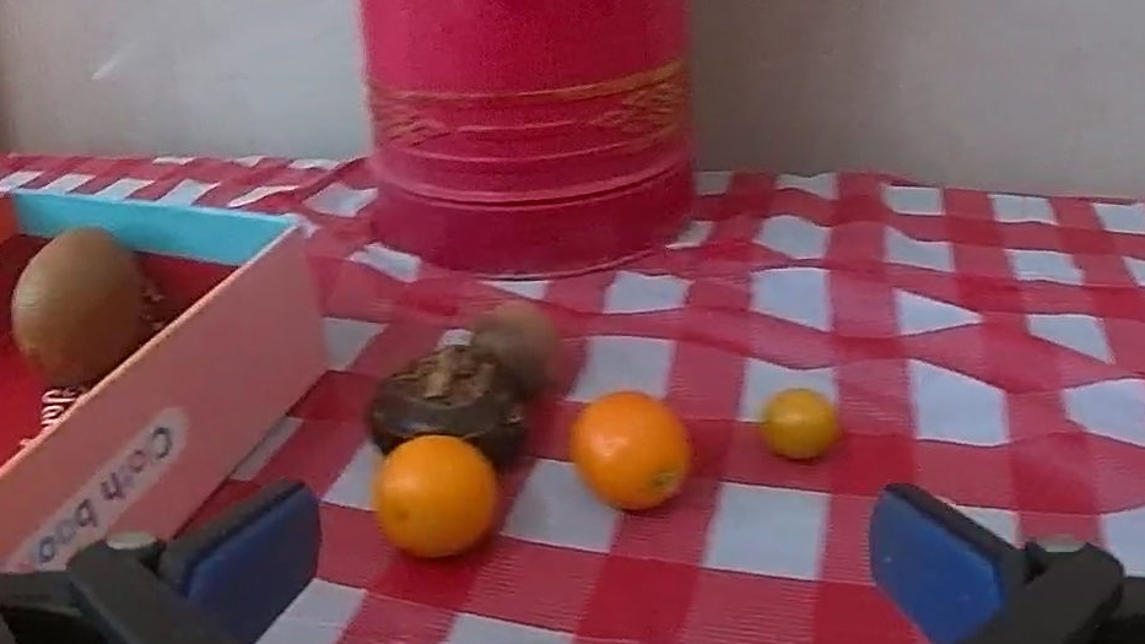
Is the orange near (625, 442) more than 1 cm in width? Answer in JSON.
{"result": true}
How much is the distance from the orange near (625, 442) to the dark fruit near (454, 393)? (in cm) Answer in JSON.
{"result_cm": 5}
